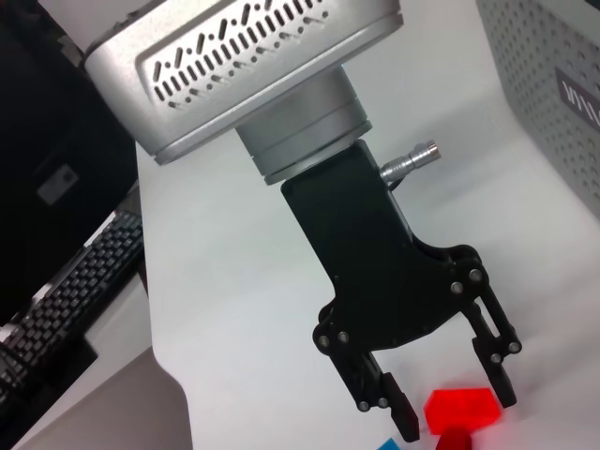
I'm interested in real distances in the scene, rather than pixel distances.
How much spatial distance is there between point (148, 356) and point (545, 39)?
24.78 inches

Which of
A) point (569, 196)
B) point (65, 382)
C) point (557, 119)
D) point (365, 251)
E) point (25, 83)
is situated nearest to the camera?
point (365, 251)

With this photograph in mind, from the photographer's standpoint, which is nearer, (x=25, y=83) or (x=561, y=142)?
(x=561, y=142)

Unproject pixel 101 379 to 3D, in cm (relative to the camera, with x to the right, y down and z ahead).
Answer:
(-26.7, 19.8, 75.1)

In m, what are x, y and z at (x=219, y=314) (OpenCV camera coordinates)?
(-0.064, 0.065, 0.426)

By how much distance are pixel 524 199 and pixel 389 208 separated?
0.185m

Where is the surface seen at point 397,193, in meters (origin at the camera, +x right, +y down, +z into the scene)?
(0.067, -0.025, 0.413)

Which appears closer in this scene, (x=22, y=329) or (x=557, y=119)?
(x=557, y=119)

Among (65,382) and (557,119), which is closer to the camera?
(557,119)

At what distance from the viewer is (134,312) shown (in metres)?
0.798

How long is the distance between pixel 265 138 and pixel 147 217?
374 mm

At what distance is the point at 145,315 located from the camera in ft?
2.571

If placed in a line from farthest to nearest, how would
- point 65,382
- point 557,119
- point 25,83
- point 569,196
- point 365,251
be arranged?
point 65,382
point 25,83
point 569,196
point 557,119
point 365,251

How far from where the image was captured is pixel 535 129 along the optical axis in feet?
1.155

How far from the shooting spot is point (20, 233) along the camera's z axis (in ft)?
2.343

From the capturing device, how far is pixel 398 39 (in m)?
0.524

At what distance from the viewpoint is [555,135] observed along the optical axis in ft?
1.033

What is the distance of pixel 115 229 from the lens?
89.6 centimetres

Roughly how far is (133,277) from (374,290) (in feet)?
2.231

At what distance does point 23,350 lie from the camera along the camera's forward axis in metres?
0.818

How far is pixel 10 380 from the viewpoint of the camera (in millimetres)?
783

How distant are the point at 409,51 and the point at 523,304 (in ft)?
0.902

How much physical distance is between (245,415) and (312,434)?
0.170ft
